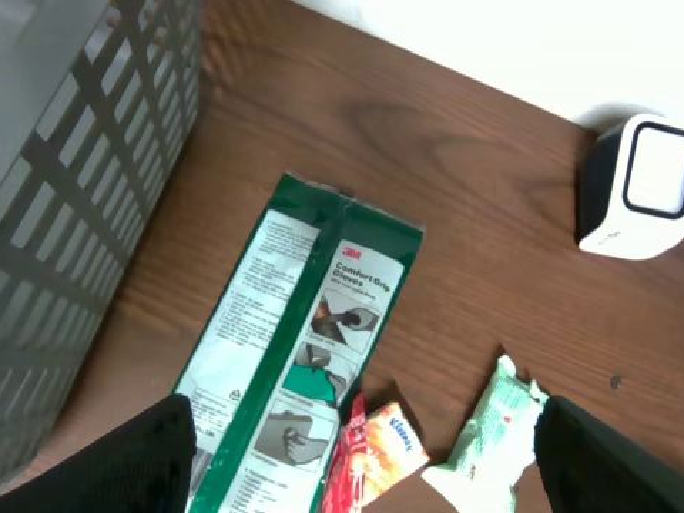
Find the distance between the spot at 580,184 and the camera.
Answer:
482 millimetres.
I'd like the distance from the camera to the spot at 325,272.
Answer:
392 millimetres.
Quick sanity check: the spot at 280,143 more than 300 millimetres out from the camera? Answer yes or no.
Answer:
Yes.
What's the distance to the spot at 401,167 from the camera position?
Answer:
456 millimetres.
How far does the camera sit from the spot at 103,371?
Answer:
363 millimetres.
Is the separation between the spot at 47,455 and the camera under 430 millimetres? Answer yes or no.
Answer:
Yes.
